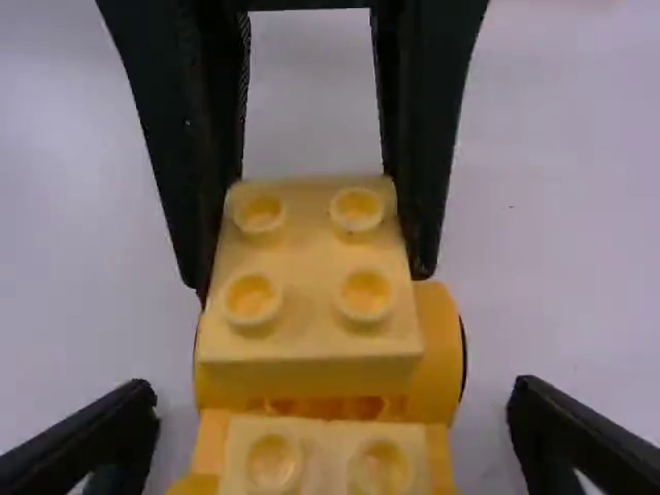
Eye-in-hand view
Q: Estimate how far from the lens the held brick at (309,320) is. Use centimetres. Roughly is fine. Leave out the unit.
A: 6
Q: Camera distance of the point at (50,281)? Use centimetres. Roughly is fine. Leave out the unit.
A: 13
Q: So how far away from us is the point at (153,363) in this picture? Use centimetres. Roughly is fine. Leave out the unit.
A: 11
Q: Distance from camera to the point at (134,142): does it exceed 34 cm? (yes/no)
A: no
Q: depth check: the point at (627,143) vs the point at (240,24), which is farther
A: point at (627,143)
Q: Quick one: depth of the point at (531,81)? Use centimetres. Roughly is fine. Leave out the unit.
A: 22
